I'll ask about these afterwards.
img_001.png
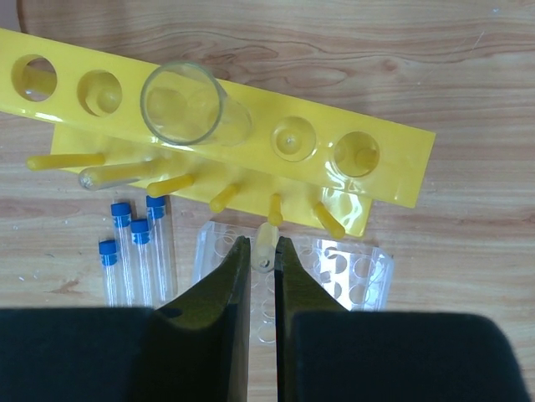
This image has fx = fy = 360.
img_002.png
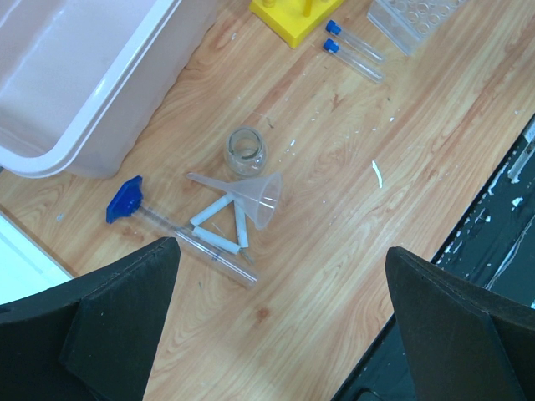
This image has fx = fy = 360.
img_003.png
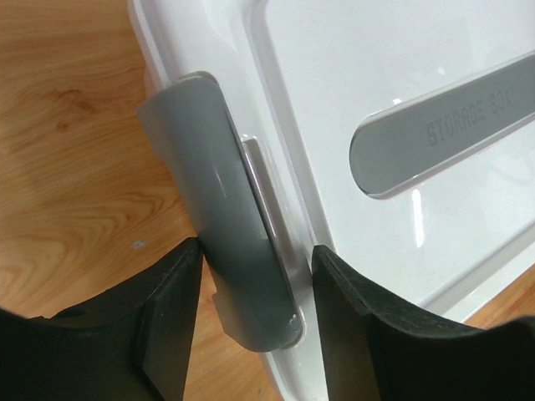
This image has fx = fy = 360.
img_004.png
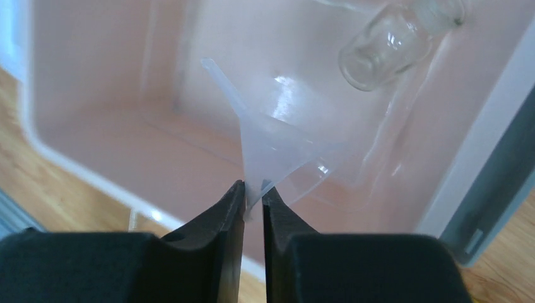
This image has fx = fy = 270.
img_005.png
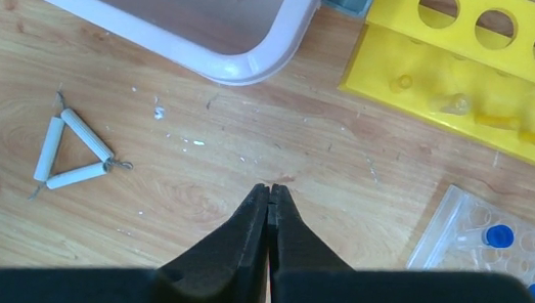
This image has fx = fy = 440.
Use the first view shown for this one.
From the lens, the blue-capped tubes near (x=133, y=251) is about 0.28 meters away.
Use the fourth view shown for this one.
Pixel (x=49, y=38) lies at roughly 0.20 meters from the camera.
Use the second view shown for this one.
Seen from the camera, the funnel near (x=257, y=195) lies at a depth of 0.39 meters.
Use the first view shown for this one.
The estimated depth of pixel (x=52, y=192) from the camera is 0.27 meters.
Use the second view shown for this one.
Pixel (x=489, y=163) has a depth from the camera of 0.43 meters.
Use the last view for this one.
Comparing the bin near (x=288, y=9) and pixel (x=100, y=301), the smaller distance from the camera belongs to pixel (x=100, y=301).
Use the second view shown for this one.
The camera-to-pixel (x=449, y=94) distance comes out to 0.44 meters.
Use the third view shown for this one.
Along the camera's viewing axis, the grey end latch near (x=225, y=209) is 0.12 meters out.
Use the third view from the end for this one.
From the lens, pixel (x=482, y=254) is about 0.20 meters away.
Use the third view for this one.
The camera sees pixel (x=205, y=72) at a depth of 0.12 meters.
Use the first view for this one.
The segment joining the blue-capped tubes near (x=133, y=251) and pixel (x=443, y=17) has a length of 0.28 meters.
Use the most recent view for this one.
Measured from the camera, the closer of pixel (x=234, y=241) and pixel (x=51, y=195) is pixel (x=234, y=241).
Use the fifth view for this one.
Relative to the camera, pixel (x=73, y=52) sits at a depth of 0.37 meters.
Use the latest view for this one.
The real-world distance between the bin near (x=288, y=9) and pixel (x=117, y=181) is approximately 0.25 meters.
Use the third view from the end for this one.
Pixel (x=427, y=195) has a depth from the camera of 0.18 meters.
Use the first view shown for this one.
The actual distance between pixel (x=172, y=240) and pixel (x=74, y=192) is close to 0.08 meters.
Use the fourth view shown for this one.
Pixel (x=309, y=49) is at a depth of 0.26 meters.
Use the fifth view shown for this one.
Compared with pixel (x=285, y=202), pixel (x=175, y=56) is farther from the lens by 0.08 meters.
